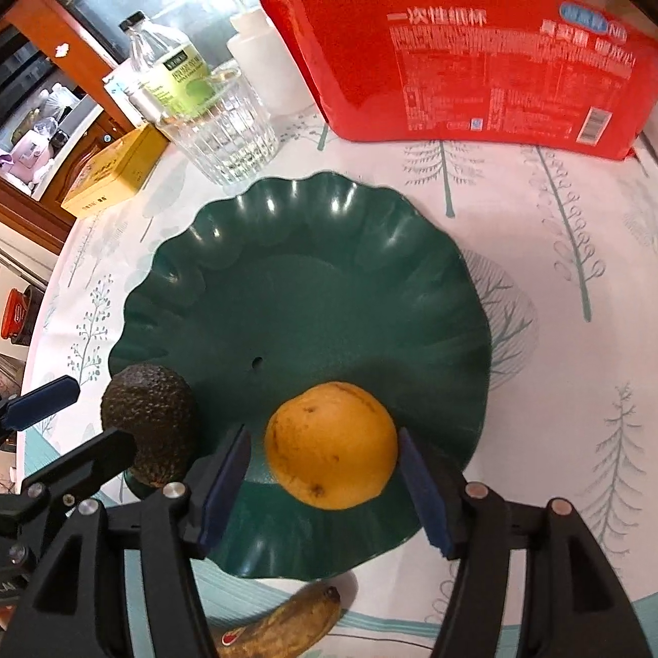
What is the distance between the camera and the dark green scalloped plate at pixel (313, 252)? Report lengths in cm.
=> 18.3 centimeters
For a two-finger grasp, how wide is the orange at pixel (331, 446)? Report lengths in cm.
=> 5.4 centimeters
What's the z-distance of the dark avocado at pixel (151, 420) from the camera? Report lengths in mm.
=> 134 millimeters
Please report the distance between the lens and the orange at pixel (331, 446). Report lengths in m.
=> 0.105 meters
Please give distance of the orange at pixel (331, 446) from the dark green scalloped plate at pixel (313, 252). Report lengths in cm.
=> 12.2 centimeters
